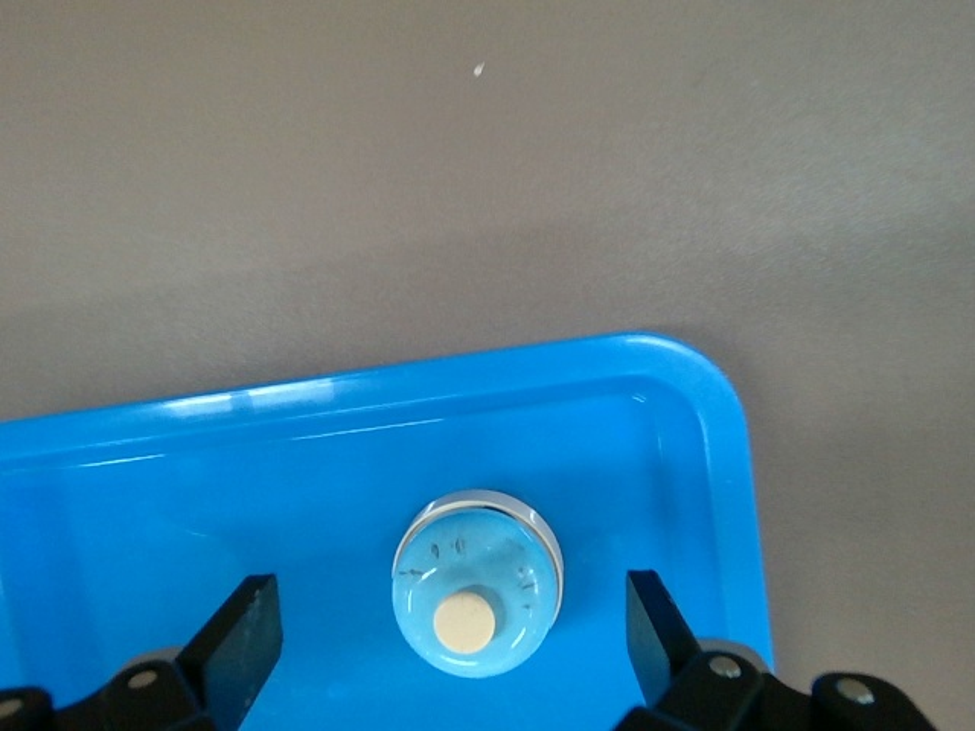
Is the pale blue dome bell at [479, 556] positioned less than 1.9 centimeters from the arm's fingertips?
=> No.
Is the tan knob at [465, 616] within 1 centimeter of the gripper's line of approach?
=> No.
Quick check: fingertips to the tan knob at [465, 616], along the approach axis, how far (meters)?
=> 0.022
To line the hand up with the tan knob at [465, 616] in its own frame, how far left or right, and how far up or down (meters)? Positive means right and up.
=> 0.003, -0.023
